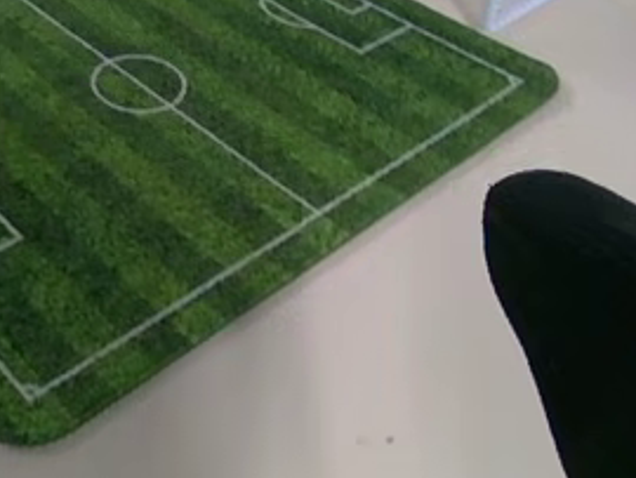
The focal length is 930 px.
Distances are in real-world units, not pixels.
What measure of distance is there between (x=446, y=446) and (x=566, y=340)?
5.67 inches

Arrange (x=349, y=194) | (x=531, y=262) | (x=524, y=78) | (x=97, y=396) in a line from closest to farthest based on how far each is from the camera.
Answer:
(x=531, y=262), (x=97, y=396), (x=349, y=194), (x=524, y=78)

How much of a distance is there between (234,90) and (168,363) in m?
0.118

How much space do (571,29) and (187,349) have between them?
211mm

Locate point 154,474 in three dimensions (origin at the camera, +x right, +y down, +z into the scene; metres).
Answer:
(-0.038, 0.054, 0.217)

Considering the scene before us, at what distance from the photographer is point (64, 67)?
32.2 cm

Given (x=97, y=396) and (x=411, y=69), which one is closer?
(x=97, y=396)

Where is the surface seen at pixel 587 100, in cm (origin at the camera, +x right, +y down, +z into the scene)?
(9.0, -4.8, 33.7)

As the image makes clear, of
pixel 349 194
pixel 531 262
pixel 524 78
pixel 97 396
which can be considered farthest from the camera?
pixel 524 78

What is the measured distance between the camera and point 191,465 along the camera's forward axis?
0.220 meters

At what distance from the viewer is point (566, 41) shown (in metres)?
0.363

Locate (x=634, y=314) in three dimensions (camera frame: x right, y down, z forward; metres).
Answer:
(0.025, 0.006, 0.083)

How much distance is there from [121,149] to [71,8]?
91mm

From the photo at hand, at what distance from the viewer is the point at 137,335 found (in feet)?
0.795

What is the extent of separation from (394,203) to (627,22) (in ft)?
0.485

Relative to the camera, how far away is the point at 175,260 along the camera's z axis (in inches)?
10.35

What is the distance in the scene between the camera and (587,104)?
0.335m

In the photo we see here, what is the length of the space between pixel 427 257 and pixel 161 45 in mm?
132

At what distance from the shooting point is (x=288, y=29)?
35.2cm

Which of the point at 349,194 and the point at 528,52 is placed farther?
the point at 528,52

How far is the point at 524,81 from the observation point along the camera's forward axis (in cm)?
33.9

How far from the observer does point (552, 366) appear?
0.320 ft

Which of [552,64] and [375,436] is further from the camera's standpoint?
[552,64]
